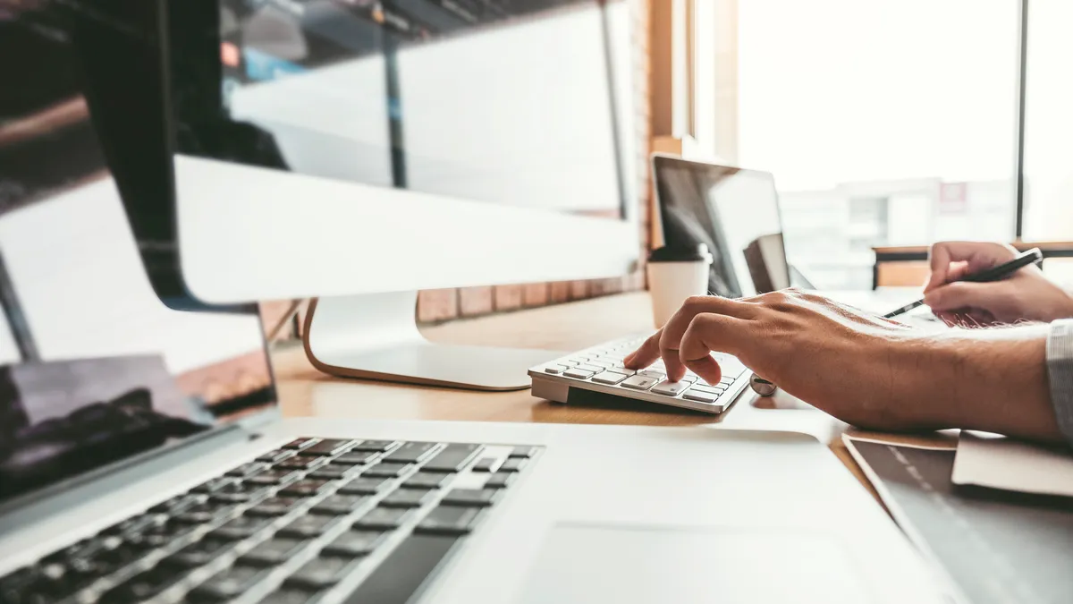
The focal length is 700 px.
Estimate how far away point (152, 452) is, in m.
0.250
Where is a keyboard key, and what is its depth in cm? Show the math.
Position in the image: (229, 583)
Endpoints: (192, 595), (264, 571)
Apparent size = √((264 − 192)² + (595 − 571)²) = 76 px
Physical size ≈ 1.9 cm
Distance from the camera = focal length × physical size / apparent size = 700 × 1.9 / 76 = 17.5 cm
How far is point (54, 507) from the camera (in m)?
0.223
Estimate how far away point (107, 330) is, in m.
0.259
